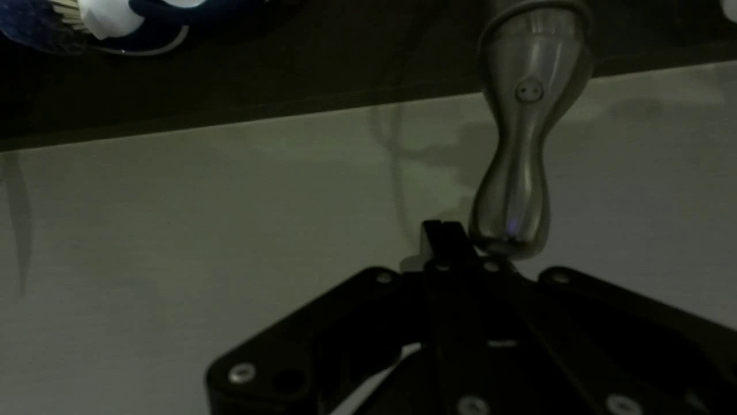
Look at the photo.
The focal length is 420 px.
How far from the camera would you say point (501, 105) is?
A: 7.2 in
B: 17.7 in
C: 27.8 in
D: 11.3 in
=> A
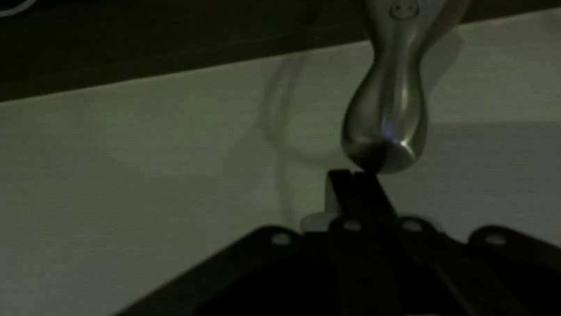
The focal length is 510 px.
How far from the camera would you say point (457, 80) is?
A: 7.5 in
B: 4.5 in
C: 12.3 in
=> C
